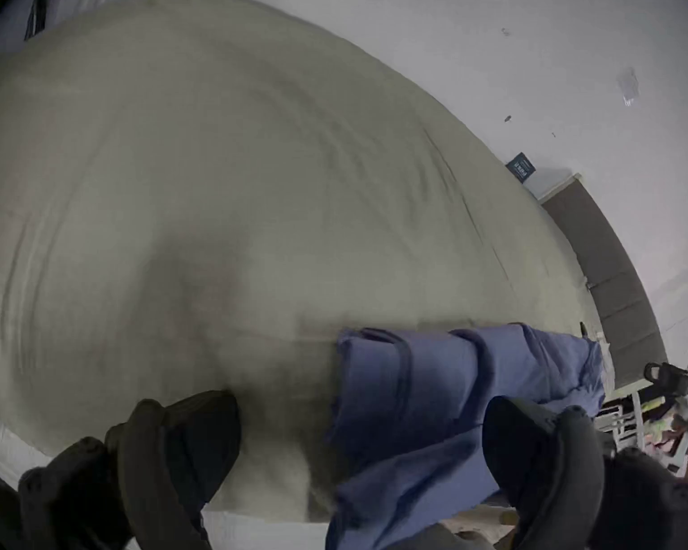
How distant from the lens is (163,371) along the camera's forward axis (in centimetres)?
8.6

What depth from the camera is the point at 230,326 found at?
0.110m

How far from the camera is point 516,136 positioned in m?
0.969

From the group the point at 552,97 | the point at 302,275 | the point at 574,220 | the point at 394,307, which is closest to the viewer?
the point at 302,275

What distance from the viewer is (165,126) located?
0.435ft

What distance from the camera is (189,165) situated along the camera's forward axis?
0.435 feet

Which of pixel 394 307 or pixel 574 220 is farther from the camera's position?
pixel 574 220

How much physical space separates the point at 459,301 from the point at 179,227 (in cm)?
21.8

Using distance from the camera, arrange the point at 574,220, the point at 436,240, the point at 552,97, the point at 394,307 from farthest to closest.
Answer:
1. the point at 574,220
2. the point at 552,97
3. the point at 436,240
4. the point at 394,307

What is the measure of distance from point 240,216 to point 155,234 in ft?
0.163

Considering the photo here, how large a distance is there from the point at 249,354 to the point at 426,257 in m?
0.163

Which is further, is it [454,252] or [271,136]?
[454,252]

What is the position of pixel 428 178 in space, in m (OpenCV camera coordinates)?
(0.106, -0.125, 0.299)

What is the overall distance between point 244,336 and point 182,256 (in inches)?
2.00

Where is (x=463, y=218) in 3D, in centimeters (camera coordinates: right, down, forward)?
(15.6, -7.6, 30.4)

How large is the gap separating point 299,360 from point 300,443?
0.042 metres

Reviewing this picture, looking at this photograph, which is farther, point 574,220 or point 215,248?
point 574,220

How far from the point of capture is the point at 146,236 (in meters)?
0.103

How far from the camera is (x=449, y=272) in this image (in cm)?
22.2

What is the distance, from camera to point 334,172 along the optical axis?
20.0 centimetres

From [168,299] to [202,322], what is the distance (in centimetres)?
2.0

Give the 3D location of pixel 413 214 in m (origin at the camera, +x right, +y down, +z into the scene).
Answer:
(0.066, -0.059, 0.234)

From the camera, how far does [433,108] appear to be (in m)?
0.667
